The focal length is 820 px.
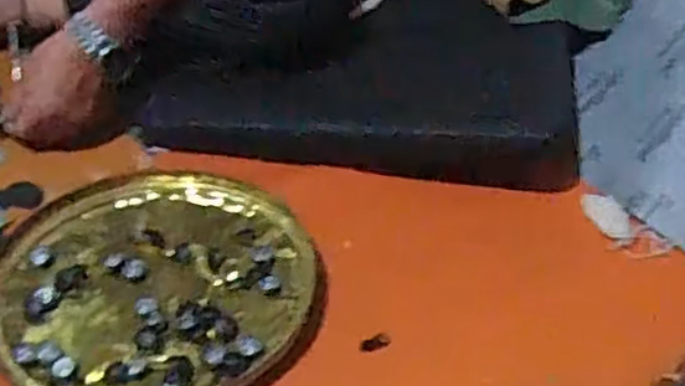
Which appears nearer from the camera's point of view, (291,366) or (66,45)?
(291,366)

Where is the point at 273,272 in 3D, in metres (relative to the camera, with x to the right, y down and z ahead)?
(-0.057, 0.066, 0.685)

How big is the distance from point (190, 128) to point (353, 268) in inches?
9.55

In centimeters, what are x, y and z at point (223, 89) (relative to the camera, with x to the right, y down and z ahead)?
(-11.9, -10.3, 82.9)

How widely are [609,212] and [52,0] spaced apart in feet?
2.145

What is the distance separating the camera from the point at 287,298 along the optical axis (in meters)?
0.664

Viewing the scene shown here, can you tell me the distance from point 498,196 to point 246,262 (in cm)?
25.2

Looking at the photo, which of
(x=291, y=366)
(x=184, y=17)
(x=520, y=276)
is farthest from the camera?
(x=184, y=17)

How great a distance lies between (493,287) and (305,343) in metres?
0.181

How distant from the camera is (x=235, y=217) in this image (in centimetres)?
73.6

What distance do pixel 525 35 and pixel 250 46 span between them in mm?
295

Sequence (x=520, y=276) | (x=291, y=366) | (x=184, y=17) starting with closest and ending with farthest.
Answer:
(x=291, y=366) < (x=520, y=276) < (x=184, y=17)

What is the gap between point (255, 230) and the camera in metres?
0.724

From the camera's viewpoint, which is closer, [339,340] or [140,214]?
[339,340]

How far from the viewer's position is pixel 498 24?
2.926ft

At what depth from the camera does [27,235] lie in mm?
719

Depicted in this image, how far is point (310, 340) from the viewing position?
2.100 feet

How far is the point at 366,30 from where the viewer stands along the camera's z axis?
2.869 ft

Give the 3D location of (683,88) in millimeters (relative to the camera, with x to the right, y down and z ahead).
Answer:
(332, -102, 782)

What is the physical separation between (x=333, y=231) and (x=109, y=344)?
216 mm

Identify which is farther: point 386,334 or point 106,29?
point 106,29

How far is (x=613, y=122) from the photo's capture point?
2.632 feet

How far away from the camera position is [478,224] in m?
0.756
